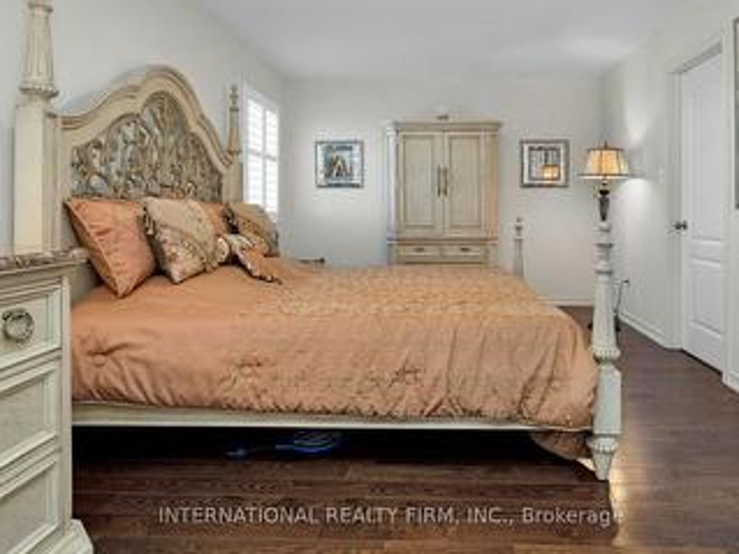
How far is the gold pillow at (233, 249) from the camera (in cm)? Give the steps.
Opposite edges: (217, 244), (252, 244)
True size ≈ 18.1 cm
Size in pixels = 252 - 217 = 35 px
Focal length ≈ 580 px
Depth = focal length · true size / size in pixels = 580 · 18.1 / 35 = 299.9 cm
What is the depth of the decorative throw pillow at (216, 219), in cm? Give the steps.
Opposite edges: (209, 201), (228, 232)
True size ≈ 20.9 cm
Size in pixels = √((228 - 209)² + (232 - 201)²) = 36 px
Depth = focal length · true size / size in pixels = 580 · 20.9 / 36 = 336.7 cm
